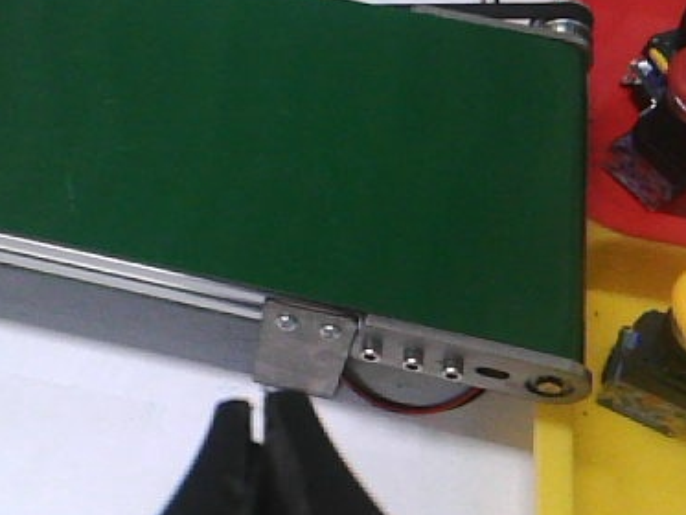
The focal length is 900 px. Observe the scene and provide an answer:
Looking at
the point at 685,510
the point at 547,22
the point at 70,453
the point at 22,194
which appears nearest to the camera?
the point at 22,194

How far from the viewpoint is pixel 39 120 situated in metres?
0.330

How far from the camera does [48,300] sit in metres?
0.371

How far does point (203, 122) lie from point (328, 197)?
57mm

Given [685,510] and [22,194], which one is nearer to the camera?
[22,194]

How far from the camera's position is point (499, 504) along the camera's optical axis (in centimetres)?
35.9

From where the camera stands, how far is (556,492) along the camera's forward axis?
0.338m

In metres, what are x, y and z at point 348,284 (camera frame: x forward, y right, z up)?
(0.316, 0.002, -0.009)

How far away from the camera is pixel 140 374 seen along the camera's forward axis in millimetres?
362

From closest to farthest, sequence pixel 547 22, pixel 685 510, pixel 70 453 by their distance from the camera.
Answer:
1. pixel 70 453
2. pixel 685 510
3. pixel 547 22

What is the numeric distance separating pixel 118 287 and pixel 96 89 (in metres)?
0.081

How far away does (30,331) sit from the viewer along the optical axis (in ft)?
1.190

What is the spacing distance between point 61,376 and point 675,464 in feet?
0.804

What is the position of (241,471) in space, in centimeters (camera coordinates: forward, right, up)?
(9.2, -1.0, -2.2)

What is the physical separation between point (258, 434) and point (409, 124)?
179 mm

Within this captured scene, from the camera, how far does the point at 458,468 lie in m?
0.364

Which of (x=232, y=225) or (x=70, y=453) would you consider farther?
(x=70, y=453)

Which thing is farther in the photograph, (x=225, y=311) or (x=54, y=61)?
(x=54, y=61)

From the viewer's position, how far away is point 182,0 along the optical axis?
372 millimetres

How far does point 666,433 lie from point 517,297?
0.340ft

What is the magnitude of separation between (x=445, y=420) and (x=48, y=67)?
8.32 inches

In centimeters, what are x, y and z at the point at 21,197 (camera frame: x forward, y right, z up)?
(31.2, -11.4, 2.1)

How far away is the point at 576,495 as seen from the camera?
1.195 ft
